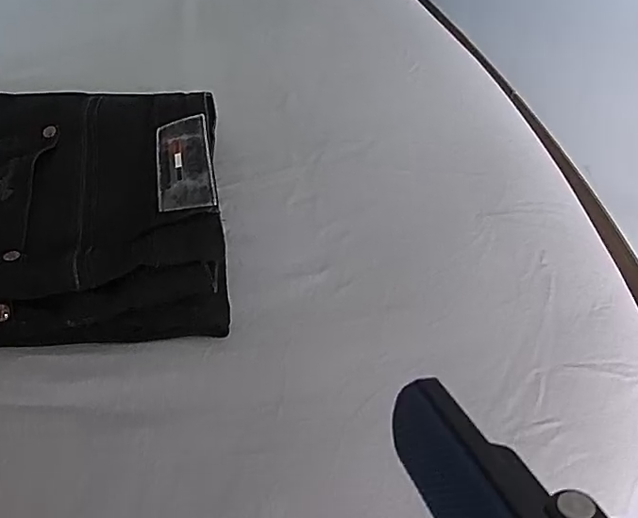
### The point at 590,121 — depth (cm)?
154.6 cm

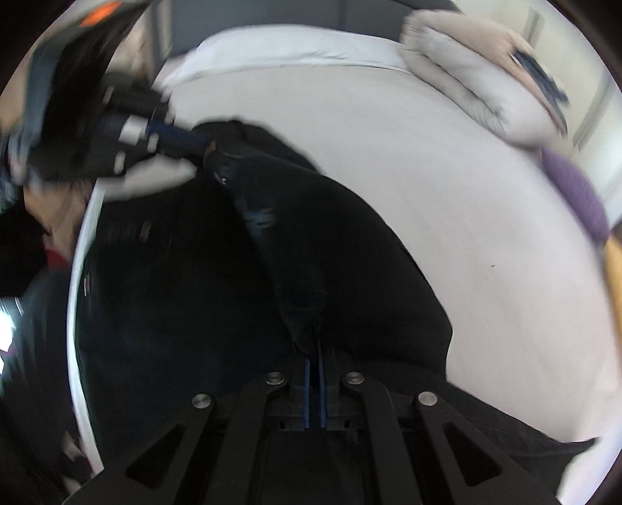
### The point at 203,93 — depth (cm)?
43.4 cm

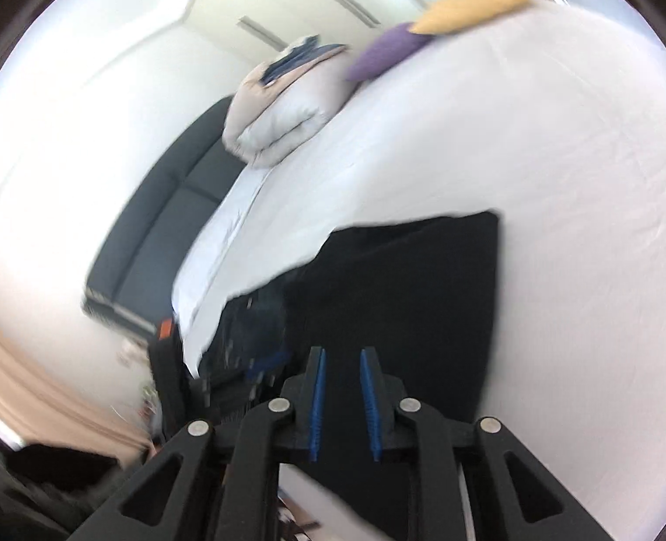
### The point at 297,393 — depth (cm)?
8.6 cm

